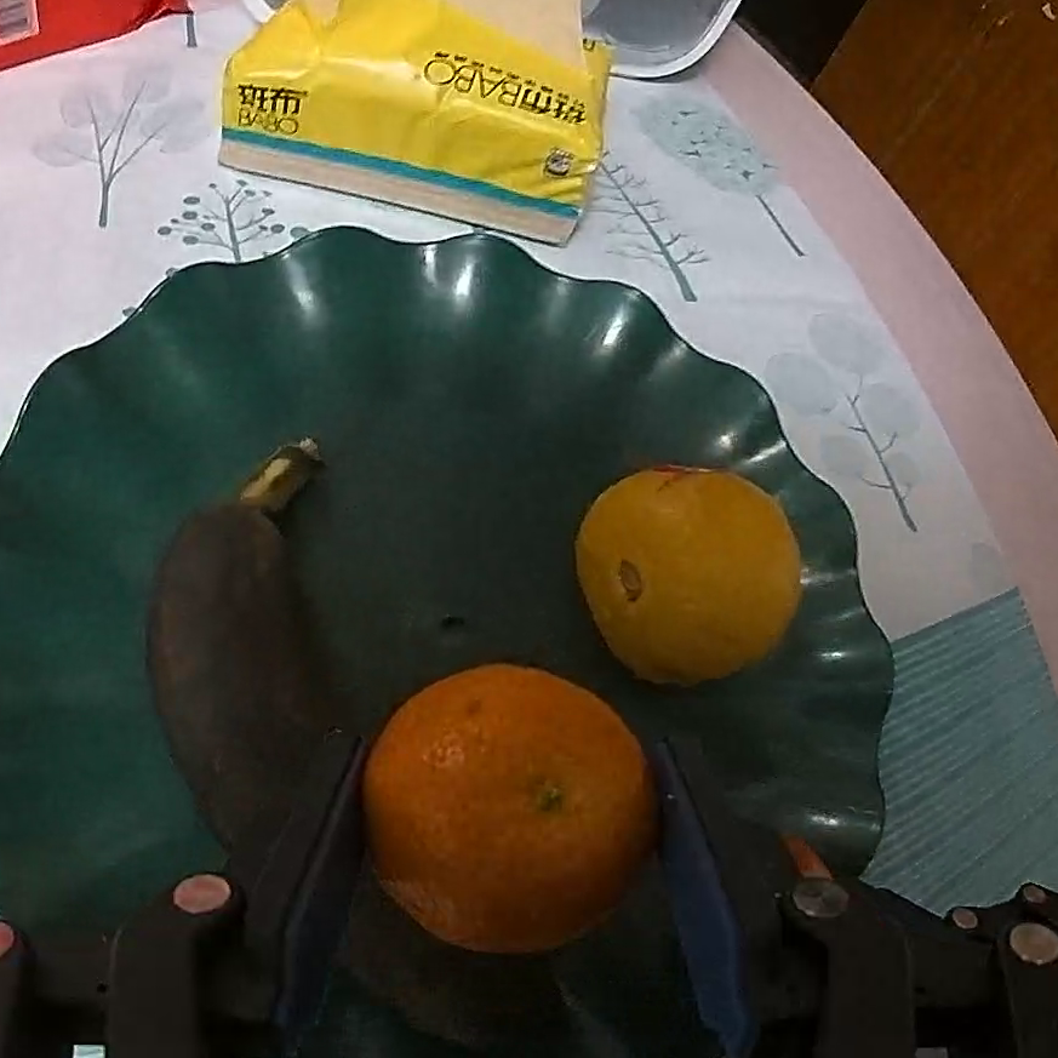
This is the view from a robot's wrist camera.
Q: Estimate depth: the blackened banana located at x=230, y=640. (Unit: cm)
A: 14.2 cm
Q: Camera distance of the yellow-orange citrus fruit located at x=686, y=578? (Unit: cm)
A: 16.3 cm
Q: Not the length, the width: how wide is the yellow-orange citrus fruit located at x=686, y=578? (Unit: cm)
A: 5.3 cm
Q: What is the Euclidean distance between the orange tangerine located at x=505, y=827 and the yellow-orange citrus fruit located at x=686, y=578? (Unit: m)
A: 0.085 m
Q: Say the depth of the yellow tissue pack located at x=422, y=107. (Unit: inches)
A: 8.3 in
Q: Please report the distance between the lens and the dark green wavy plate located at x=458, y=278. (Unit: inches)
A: 8.3 in
